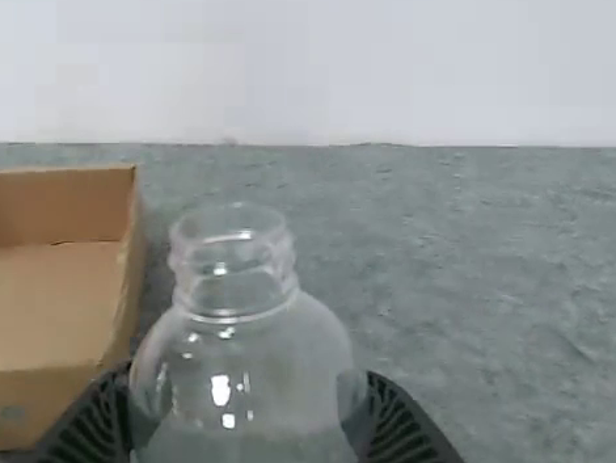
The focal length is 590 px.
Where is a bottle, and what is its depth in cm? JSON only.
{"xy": [249, 391], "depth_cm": 10.2}
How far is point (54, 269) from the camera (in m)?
0.391
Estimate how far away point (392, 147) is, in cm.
47.5
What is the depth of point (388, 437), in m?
0.103
